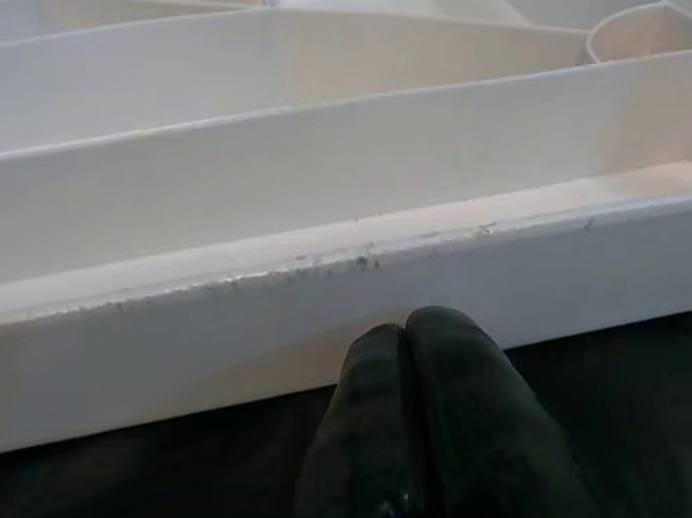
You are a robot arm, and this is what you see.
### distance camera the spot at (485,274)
9.1 centimeters

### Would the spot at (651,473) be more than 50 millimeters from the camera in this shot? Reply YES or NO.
YES

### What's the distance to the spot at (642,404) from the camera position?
10.7 centimeters

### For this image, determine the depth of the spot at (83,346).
8.4 centimeters

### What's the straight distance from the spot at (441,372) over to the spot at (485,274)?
2.7 centimeters

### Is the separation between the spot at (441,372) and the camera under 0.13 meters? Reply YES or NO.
YES

